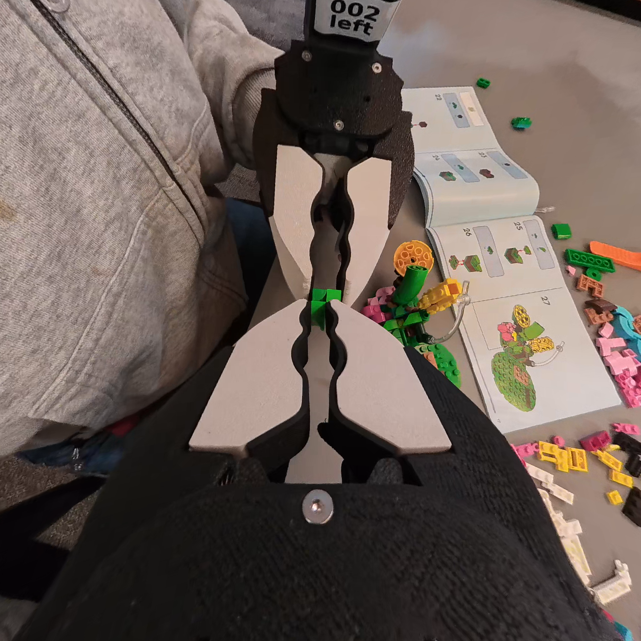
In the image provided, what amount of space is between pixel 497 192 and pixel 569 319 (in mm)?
142

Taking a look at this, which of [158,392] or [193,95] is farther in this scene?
[158,392]

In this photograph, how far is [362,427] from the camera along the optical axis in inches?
2.69

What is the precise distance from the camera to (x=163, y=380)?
24.1 cm

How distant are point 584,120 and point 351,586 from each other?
53.5 centimetres

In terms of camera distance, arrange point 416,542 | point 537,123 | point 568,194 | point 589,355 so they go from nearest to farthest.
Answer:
point 416,542, point 589,355, point 568,194, point 537,123

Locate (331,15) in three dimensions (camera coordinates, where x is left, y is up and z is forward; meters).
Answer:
(-0.005, 0.152, 0.134)

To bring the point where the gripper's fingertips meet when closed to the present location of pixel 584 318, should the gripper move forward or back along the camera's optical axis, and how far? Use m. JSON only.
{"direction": "forward", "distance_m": 0.115}

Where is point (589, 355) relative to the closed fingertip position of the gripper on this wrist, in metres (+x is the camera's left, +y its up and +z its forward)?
(-0.248, -0.040, 0.103)

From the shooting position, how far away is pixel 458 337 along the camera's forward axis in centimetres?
24.2

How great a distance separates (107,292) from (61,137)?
2.65 inches

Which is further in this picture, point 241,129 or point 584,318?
point 584,318

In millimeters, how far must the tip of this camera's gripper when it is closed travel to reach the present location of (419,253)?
121

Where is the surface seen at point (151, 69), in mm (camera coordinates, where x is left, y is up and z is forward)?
(93, 138, 147)

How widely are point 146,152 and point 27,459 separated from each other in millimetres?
376

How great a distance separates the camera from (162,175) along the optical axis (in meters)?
0.151

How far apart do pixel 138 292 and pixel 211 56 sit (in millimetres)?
207

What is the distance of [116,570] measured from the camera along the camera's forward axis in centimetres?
4.2

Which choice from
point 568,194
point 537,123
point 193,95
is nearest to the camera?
point 193,95

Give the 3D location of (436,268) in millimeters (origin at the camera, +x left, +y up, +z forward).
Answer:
(-113, 50, 261)

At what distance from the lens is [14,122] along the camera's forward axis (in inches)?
3.86

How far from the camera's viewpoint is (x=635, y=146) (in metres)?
0.337

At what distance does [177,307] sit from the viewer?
8.24 inches

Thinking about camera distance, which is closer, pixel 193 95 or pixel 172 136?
pixel 172 136

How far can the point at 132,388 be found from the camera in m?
0.215

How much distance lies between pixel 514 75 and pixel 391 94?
1.149 ft

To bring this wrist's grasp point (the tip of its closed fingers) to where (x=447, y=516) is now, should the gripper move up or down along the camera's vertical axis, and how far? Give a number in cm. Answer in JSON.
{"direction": "down", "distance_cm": 4.4}
